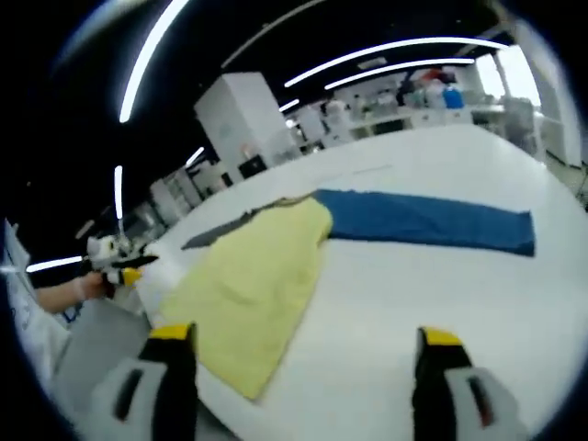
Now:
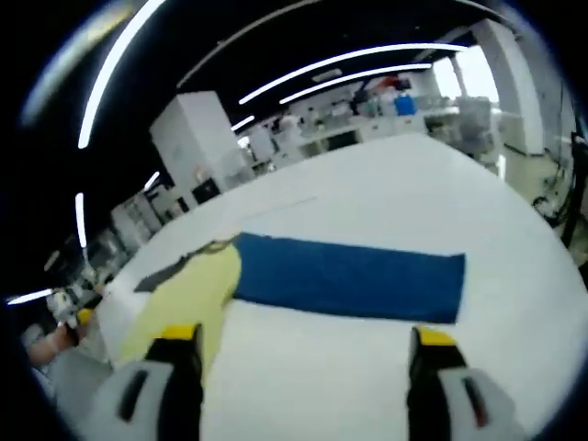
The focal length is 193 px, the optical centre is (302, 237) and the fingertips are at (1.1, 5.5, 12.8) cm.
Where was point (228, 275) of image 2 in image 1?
[316, 220]
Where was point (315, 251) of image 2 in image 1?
[405, 201]
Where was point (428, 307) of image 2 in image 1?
[511, 242]
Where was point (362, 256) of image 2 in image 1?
[450, 206]
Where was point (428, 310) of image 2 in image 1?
[512, 244]
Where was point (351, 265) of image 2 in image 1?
[441, 212]
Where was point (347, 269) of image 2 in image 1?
[438, 214]
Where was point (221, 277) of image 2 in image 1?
[307, 222]
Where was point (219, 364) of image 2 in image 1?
[317, 299]
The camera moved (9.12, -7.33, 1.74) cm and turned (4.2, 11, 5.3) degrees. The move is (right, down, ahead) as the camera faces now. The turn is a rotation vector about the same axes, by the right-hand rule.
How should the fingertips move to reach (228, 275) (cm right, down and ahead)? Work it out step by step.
Match in image 1: (316, 220)
Lens distortion: too large to triangulate
Estimated depth: about 33.0 cm
Right of the camera: about -13.6 cm
Down from the camera: about 6.9 cm
Offset = (right, down, depth) - fingertips = (-13.6, 6.9, 33.0) - (1.1, 5.5, 12.8) = (-14.7, 1.4, 20.2) cm
Between the fingers? no
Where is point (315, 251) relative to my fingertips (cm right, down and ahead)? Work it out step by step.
Match in image 1: (405, 201)
Lens distortion: too large to triangulate
Estimated depth: about 30.1 cm
Right of the camera = (x - centre x) * depth / focal length = (315 - 302) * 30.1 / 193 = 2.0 cm
Down from the camera = (y - centre y) * depth / focal length = (251 - 237) * 30.1 / 193 = 2.2 cm
Offset = (right, down, depth) - fingertips = (2.0, 2.2, 30.1) - (1.1, 5.5, 12.8) = (0.9, -3.3, 17.3) cm
Between the fingers? no
